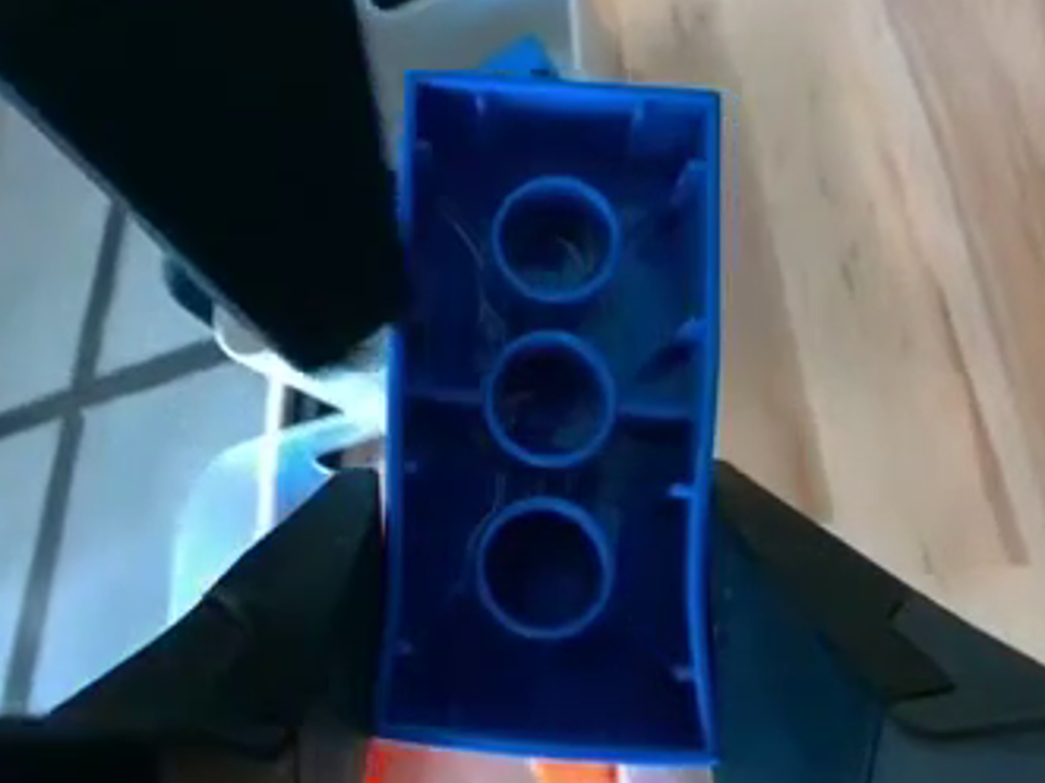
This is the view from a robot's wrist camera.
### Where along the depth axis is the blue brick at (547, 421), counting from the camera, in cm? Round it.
10 cm

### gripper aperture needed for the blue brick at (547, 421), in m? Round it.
0.03 m

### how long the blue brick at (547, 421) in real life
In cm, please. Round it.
6 cm

